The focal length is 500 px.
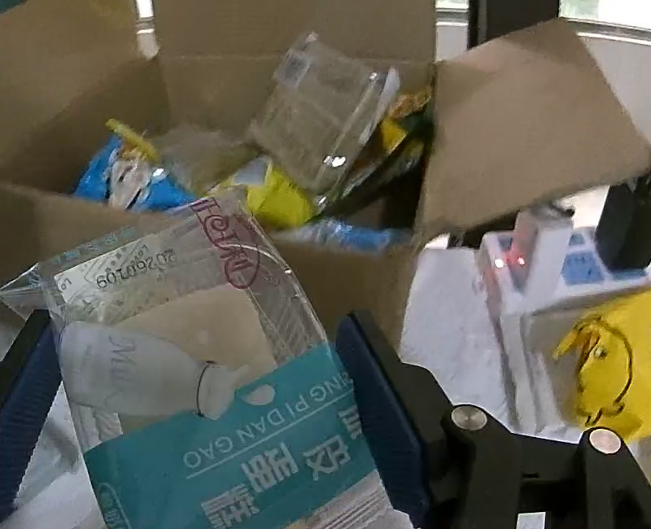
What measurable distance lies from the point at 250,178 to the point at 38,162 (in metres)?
0.16

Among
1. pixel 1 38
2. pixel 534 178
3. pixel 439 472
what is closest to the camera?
pixel 439 472

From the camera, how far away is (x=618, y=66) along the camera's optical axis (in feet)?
5.12

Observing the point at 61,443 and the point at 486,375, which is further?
the point at 486,375

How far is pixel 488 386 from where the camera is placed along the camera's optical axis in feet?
1.01

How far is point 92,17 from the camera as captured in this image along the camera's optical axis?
0.38 meters

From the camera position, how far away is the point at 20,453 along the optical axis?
75mm

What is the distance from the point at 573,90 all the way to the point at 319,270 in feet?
0.55

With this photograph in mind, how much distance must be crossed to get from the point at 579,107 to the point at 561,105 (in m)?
0.01

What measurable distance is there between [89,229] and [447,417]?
22.0 centimetres

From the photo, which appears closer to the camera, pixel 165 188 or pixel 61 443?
pixel 61 443

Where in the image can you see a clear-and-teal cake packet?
(208,385)

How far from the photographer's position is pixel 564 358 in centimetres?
29.1

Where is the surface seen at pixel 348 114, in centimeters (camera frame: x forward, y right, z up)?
(31.5, 1.7, 9.6)

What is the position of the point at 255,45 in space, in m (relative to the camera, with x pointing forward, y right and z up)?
(0.404, -0.056, 0.190)

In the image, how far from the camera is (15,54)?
0.31 m

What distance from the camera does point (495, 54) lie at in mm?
319

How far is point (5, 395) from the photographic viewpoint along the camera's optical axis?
0.234 feet
